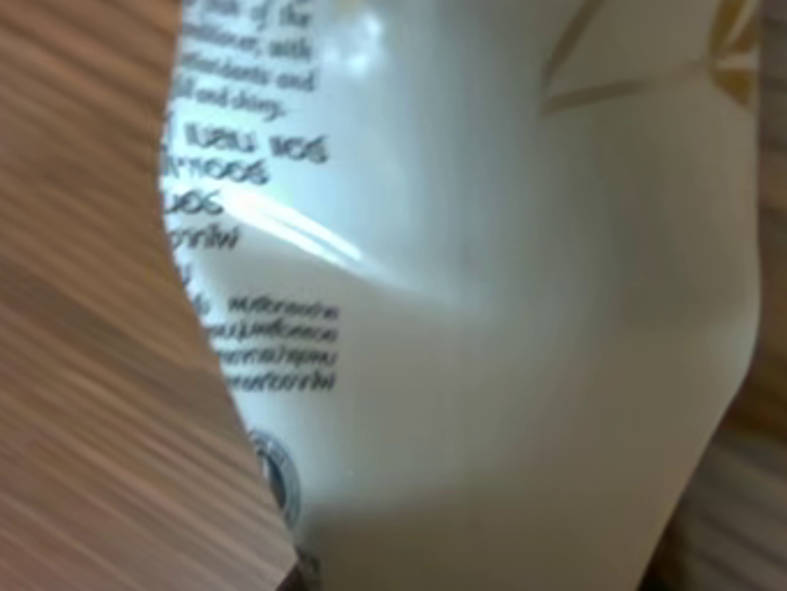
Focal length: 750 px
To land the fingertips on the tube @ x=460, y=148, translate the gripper 1 mm left, 47 mm up and 6 mm forward.
